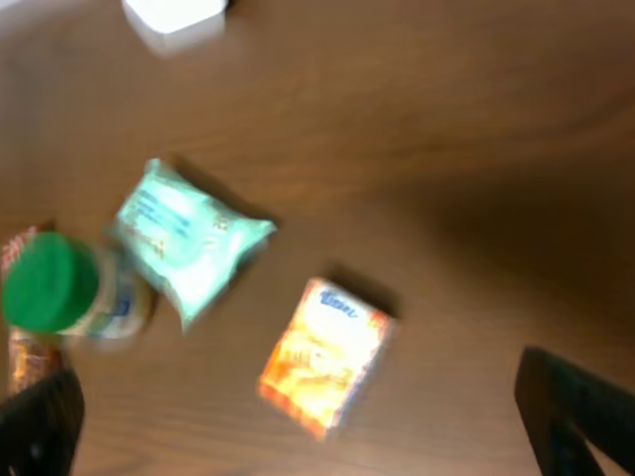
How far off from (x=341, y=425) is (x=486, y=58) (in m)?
0.257

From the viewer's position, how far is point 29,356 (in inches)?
13.01

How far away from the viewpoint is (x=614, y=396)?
0.075 m

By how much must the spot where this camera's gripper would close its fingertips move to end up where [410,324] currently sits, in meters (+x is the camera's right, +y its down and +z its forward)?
(0.062, 0.018, 0.168)

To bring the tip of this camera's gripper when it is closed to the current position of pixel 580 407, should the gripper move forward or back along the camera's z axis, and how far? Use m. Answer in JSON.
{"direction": "back", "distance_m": 0.017}

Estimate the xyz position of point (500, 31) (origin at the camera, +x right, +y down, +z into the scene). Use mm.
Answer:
(124, -141, 298)

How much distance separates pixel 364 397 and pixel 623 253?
0.162 metres

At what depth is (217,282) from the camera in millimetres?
288

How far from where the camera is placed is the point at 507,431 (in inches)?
9.14

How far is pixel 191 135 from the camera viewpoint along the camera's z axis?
36.3 cm

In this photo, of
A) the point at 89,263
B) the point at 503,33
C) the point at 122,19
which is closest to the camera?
the point at 89,263

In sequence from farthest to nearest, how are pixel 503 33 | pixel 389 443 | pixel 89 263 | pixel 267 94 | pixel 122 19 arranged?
pixel 122 19, pixel 267 94, pixel 503 33, pixel 89 263, pixel 389 443

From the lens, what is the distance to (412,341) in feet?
0.852

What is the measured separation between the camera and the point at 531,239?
255 millimetres

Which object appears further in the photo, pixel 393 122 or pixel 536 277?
pixel 393 122

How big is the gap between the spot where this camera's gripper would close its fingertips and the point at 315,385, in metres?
0.155

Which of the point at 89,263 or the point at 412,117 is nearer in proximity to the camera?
the point at 89,263

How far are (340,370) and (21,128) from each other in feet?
1.453

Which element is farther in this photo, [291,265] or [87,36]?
[87,36]

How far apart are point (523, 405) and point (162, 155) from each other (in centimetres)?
34.4

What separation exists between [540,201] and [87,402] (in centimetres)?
34.9

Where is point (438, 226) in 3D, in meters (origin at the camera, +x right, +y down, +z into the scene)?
(0.075, -0.007, 0.274)

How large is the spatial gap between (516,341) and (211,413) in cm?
19.7

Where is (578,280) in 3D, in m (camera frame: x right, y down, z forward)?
(0.141, 0.023, 0.242)

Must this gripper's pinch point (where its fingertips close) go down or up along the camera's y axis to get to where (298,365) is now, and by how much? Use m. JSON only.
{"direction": "down", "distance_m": 0.040}

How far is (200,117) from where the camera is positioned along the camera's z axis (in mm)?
366

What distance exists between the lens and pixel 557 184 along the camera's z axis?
25.9 centimetres
